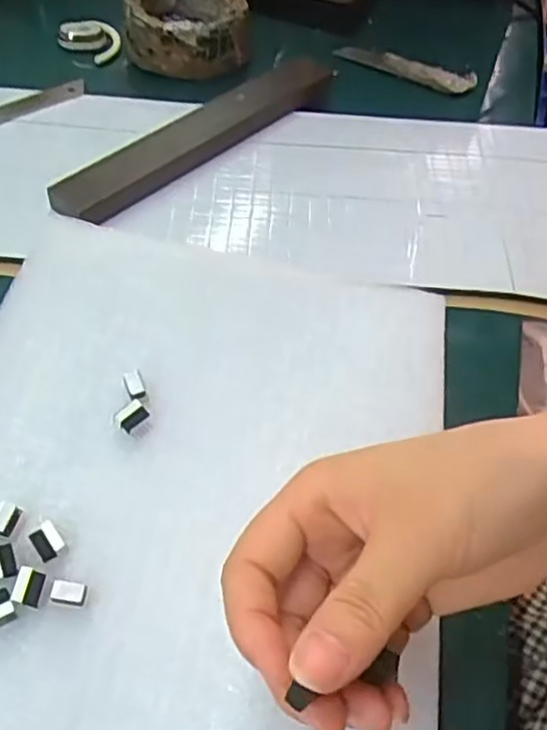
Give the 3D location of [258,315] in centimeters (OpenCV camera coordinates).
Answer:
(-0.8, -2.4, 33.9)

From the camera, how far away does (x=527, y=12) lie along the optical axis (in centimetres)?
56.4

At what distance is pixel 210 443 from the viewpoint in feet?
0.962

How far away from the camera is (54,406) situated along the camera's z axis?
29.3 cm

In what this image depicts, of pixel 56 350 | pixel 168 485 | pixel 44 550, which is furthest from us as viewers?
pixel 56 350

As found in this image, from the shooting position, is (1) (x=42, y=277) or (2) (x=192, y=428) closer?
(2) (x=192, y=428)

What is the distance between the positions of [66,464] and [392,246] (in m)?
0.213

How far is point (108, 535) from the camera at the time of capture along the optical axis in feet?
0.865

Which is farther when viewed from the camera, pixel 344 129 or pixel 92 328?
pixel 344 129

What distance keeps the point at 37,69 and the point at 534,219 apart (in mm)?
373

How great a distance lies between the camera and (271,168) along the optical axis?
416 millimetres

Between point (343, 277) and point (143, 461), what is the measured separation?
0.149 meters

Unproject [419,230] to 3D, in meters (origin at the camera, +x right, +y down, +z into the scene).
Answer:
(0.082, -0.077, 0.393)

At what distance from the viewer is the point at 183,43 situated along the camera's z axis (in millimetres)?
450

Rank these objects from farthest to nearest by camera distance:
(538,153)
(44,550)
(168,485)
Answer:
(538,153), (168,485), (44,550)

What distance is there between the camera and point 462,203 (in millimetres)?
406

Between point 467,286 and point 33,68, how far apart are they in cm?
36.5

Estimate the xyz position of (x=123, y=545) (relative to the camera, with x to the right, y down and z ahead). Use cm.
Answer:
(-5.7, 6.9, 26.2)

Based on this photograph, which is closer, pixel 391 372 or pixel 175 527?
pixel 175 527

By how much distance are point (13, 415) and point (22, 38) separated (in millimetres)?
366

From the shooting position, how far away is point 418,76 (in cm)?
49.3

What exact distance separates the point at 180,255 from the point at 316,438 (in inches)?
4.81

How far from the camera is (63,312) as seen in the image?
32.2cm
